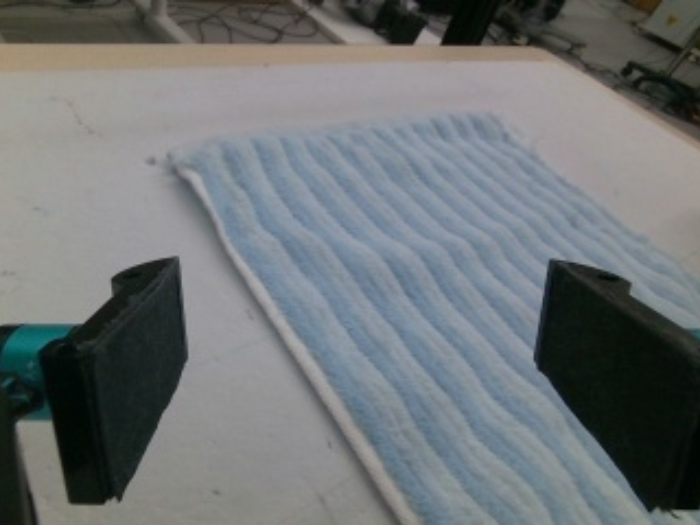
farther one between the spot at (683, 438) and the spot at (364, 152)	spot at (364, 152)
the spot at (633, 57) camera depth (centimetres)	332.4
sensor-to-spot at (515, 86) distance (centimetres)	47.0
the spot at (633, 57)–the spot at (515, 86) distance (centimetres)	355.4
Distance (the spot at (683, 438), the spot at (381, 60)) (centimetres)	40.3
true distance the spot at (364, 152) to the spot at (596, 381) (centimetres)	23.0
